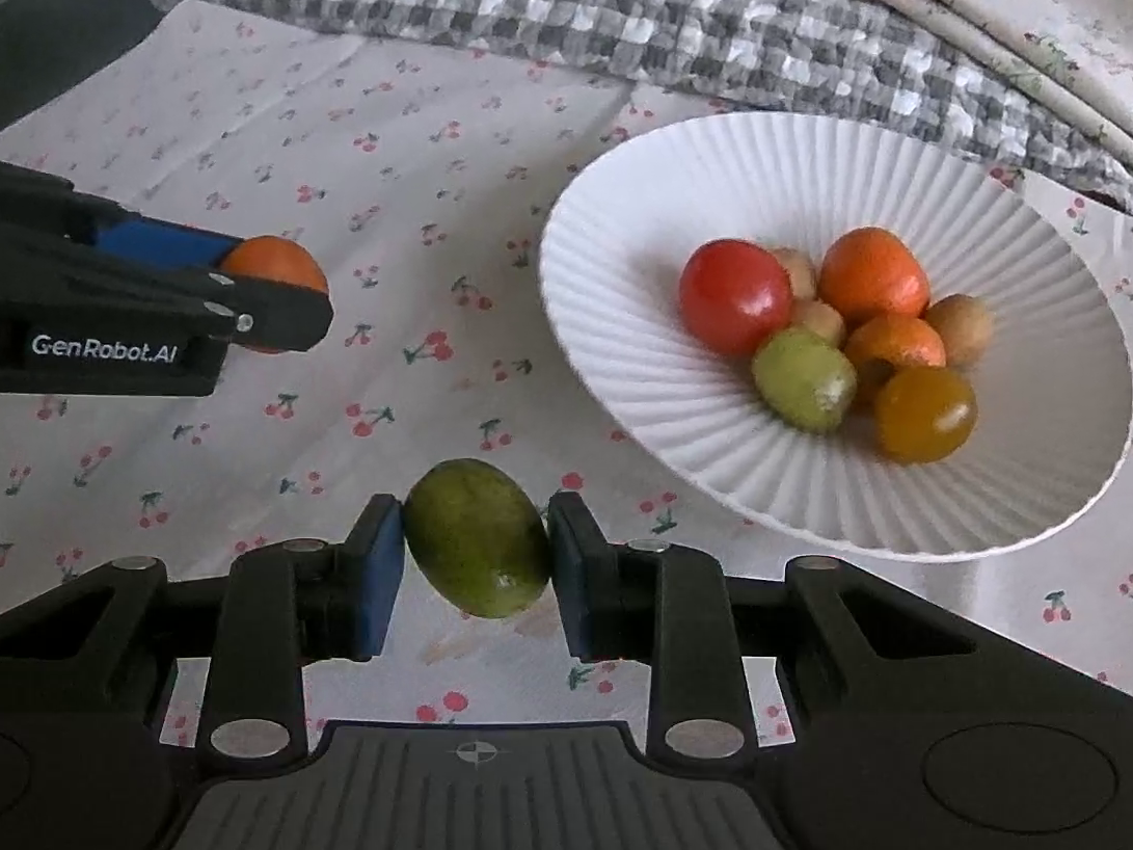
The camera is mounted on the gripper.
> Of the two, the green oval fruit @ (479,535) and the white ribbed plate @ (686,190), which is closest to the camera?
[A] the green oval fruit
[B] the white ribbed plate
[A]
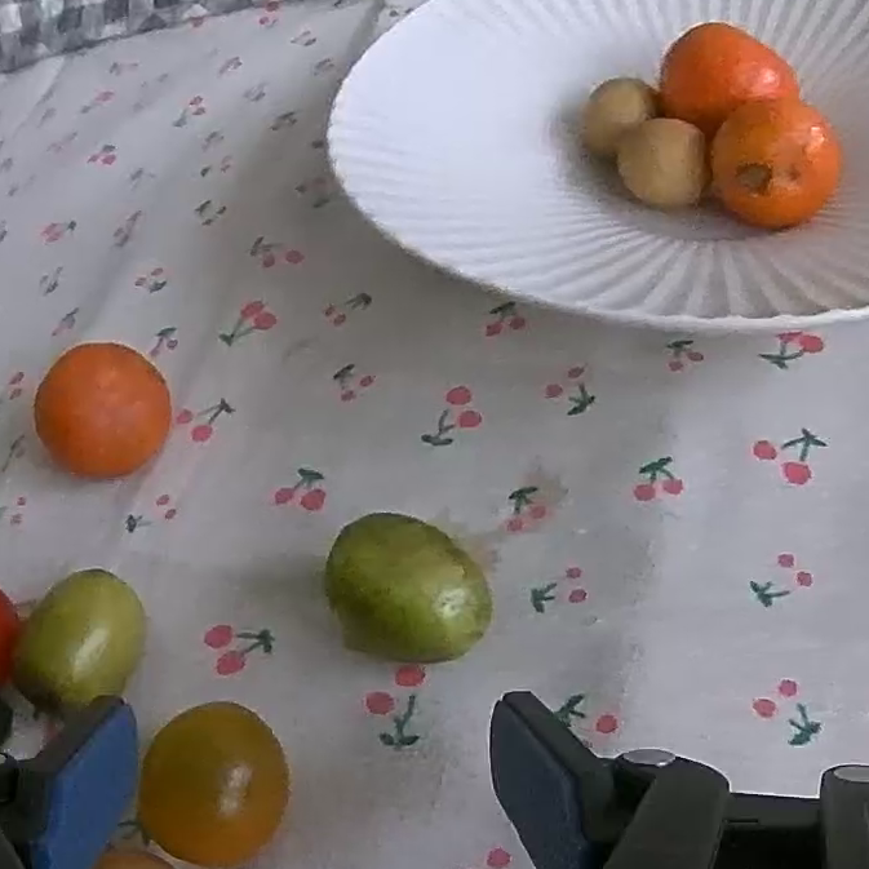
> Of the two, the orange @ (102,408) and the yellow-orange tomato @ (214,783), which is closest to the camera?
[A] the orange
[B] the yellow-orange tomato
[B]
